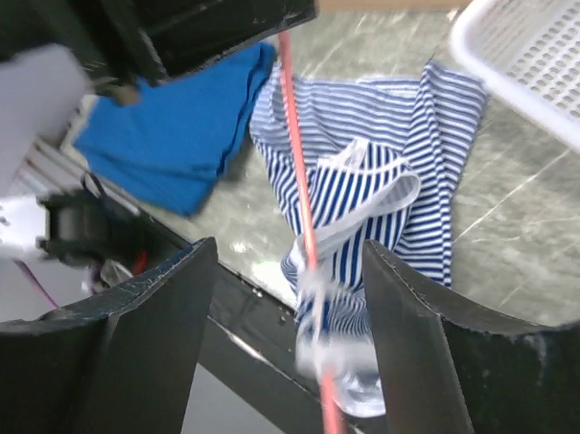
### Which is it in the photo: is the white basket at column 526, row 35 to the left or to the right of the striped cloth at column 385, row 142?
right

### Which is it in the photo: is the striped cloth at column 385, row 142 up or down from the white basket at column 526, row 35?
down

